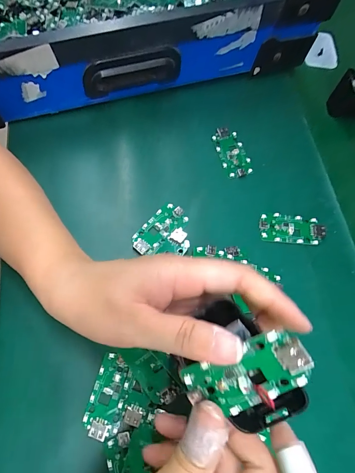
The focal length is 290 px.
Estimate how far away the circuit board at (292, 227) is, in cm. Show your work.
Edges: (258, 225), (326, 232)
Actual size: about 6.9 cm
Apparent size = sqrt((326 - 258)^2 + (232 - 225)^2) = 68 px
Distance from the camera = focal length * actual size / apparent size = 290 * 6.9 / 68 = 29.4 cm
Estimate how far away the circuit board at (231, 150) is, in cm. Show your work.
Edges: (218, 127), (243, 177)
Actual size: about 6.2 cm
Apparent size = sqrt((243 - 218)^2 + (177 - 127)^2) = 56 px
Distance from the camera = focal length * actual size / apparent size = 290 * 6.2 / 56 = 32.1 cm
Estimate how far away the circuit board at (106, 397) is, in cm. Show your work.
Edges: (120, 357), (92, 439)
Actual size: about 7.0 cm
Apparent size = sqrt((120 - 92)^2 + (439 - 357)^2) = 87 px
Distance from the camera = focal length * actual size / apparent size = 290 * 7.0 / 87 = 23.3 cm
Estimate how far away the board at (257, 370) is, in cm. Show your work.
Edges: (188, 397), (303, 346)
Actual size: about 6.4 cm
Apparent size = sqrt((303 - 188)^2 + (397 - 346)^2) = 126 px
Distance from the camera = focal length * actual size / apparent size = 290 * 6.4 / 126 = 14.7 cm
